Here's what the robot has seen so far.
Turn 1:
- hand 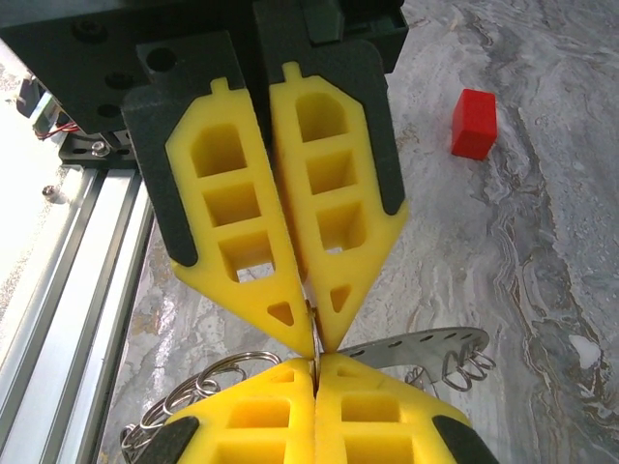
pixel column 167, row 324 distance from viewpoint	9.3 inches
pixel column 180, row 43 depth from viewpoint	3.2 inches
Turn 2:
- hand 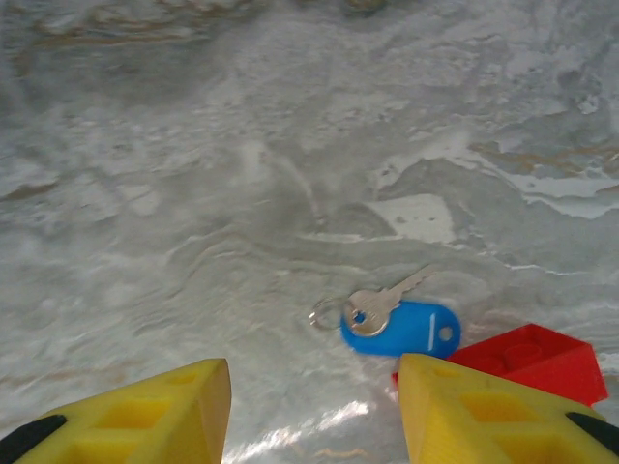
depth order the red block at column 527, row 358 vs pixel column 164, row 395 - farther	the red block at column 527, row 358
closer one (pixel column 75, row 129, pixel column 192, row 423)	pixel column 192, row 423
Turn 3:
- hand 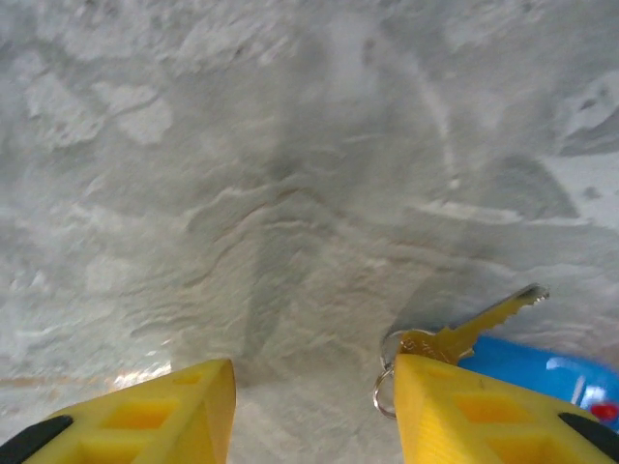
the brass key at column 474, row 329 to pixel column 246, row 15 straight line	3.5 inches
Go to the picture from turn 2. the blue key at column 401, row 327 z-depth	5.9 inches
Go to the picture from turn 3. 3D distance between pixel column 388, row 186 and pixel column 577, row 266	2.0 inches
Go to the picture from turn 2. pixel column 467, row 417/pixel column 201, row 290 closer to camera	pixel column 467, row 417
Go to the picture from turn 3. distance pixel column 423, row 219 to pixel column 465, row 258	0.6 inches
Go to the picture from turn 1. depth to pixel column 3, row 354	8.8 inches
